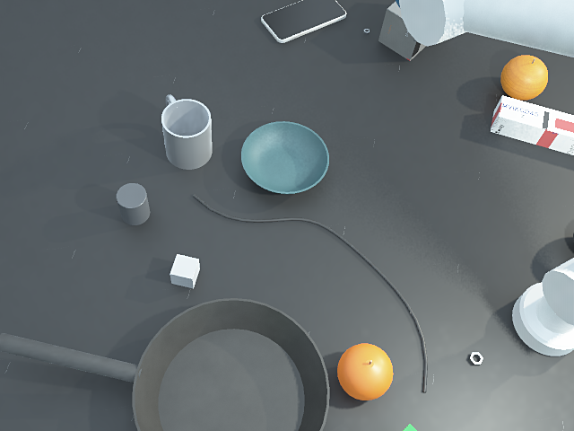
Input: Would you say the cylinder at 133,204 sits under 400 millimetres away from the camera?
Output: No.
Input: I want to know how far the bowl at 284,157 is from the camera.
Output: About 1032 millimetres.
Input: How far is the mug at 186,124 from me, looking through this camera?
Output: The camera is 1026 millimetres from the mug at 186,124.
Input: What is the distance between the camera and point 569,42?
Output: The camera is 588 millimetres from point 569,42.
